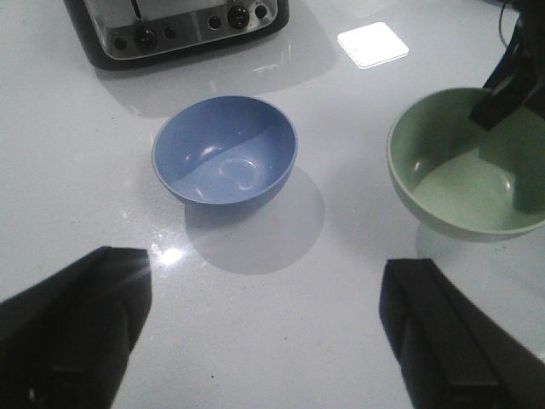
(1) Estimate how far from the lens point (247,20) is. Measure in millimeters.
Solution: about 531 millimeters
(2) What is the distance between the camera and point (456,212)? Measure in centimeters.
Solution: about 34.9 centimeters
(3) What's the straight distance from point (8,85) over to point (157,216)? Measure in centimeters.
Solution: about 31.0 centimeters
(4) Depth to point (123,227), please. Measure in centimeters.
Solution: about 40.7 centimeters
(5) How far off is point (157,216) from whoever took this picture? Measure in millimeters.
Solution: about 413 millimeters
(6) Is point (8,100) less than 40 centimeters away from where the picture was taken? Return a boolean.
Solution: false
